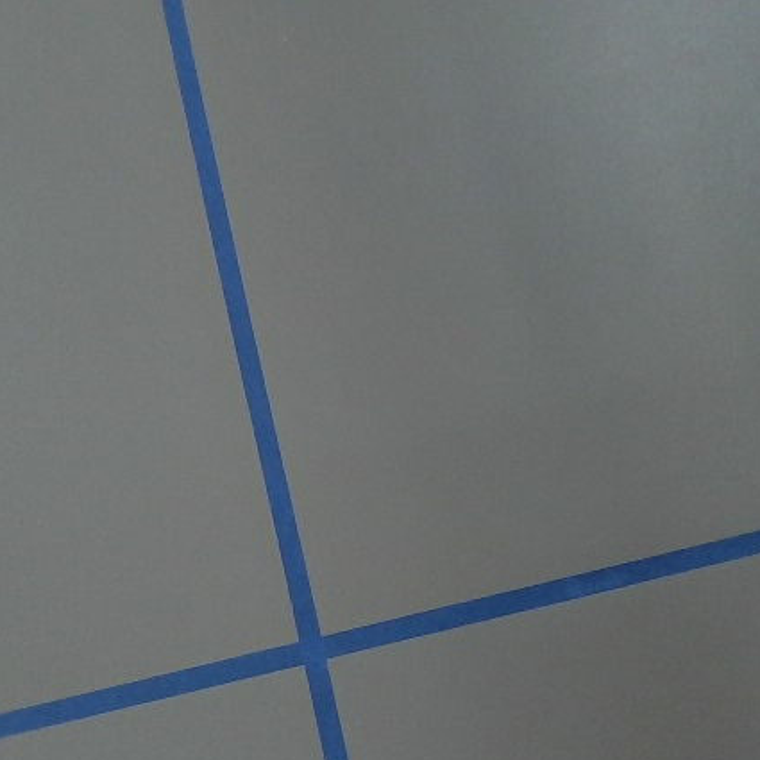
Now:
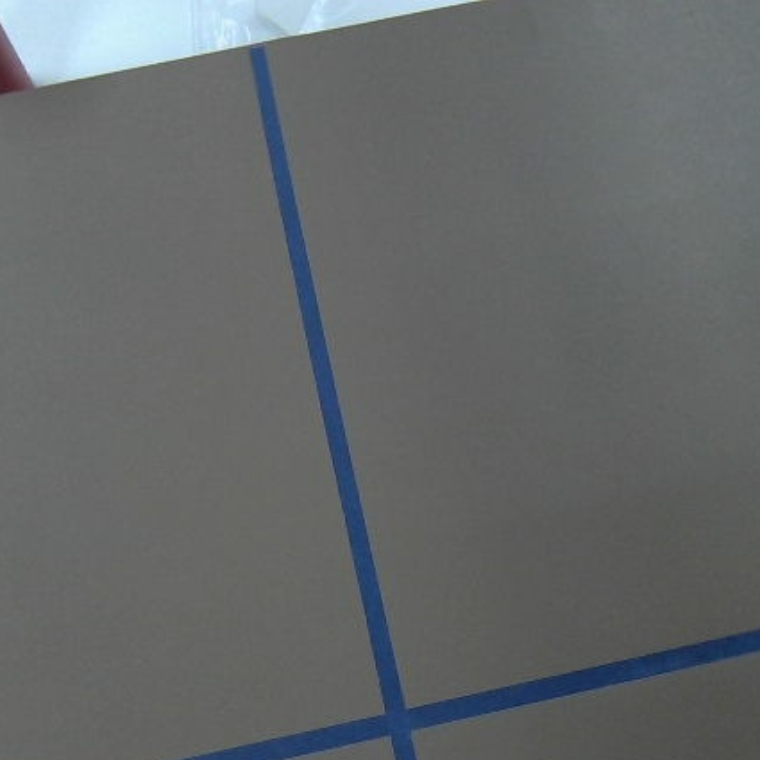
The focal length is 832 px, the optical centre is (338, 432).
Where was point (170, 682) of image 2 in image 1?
[64, 613]
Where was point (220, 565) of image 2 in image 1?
[117, 486]
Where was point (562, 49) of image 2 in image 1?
out of view
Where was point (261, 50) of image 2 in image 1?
out of view
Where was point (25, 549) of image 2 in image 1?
out of view
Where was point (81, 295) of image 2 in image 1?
out of view
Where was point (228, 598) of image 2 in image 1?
[126, 521]
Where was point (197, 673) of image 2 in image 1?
[93, 603]
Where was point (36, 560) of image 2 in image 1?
out of view
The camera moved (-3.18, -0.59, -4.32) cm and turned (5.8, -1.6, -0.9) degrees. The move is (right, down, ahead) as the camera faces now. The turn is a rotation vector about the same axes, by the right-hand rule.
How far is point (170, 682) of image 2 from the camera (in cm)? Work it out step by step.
Match in image 1: (64, 613)
Lens distortion: small
Corrected for the turn = (64, 613) rotated by (-5.8, 1.6, 0.9) degrees = (79, 697)
Disparity in x = 79 − 170 = -91 px
Pixels from centre = 79 − 338 = -259 px
Depth = (focal length × move right − pixels from centre × move ahead) ÷ disparity = (832 × (-3.18) − (-259) × (-4.32)) ÷ (-91) = (-2645.76 − 1118.88) ÷ (-91) = -3764.64 ÷ (-91) = 41.4 cm
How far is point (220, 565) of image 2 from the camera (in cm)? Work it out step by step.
Match in image 1: (117, 486)
Lens distortion: small
Corrected for the turn = (117, 486) rotated by (-5.8, 1.6, 0.9) degrees = (138, 567)
Disparity in x = 138 − 220 = -82 px
Pixels from centre = 138 − 338 = -200 px
Depth = (focal length × move right − pixels from centre × move ahead) ÷ disparity = (832 × (-3.18) − (-200) × (-4.32)) ÷ (-82) = (-2645.76 − 864) ÷ (-82) = -3509.76 ÷ (-82) = 42.8 cm
